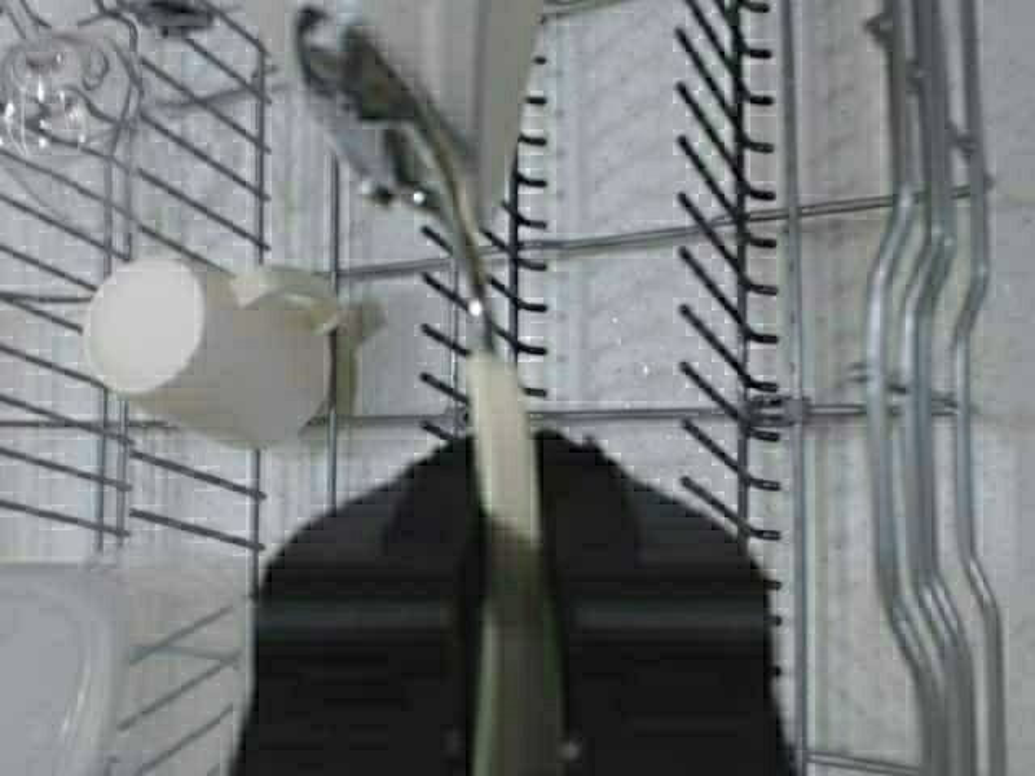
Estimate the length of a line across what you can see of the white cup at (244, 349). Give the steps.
Physical size: about 10.3 cm
Endpoints: (94, 296), (329, 379)
Size in the image = sqrt((329 - 94)^2 + (379 - 296)^2) = 249 px
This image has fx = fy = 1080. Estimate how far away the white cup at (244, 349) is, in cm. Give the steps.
Distance from the camera = focal length * physical size / size in the image = 1080 * 10.3 / 249 = 44.7 cm
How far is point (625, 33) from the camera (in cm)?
43.2
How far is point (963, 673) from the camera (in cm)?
35.2
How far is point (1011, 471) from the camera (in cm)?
34.9
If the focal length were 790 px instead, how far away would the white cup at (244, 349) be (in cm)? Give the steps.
Distance from the camera = focal length * physical size / size in the image = 790 * 10.3 / 249 = 32.7 cm
